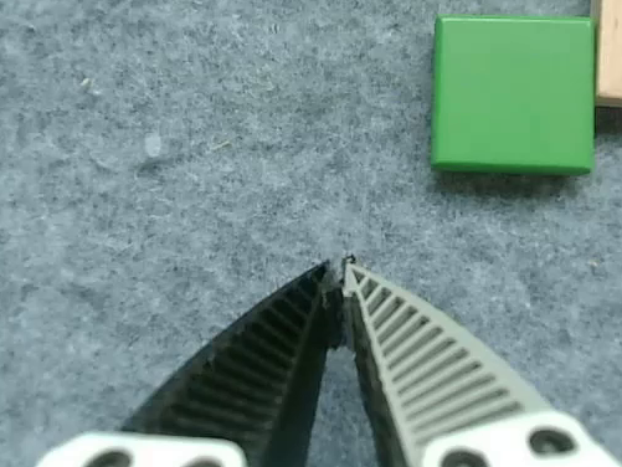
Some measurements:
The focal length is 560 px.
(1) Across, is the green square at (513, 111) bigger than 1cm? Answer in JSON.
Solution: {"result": true}
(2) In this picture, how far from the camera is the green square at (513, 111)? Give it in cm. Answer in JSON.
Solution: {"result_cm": 12.4}
